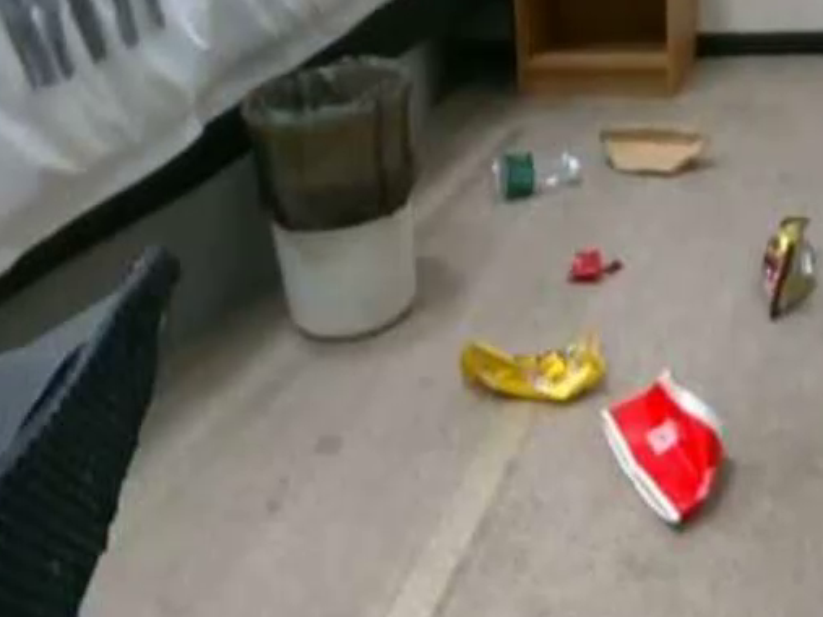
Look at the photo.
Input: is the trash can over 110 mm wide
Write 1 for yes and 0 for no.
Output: 1
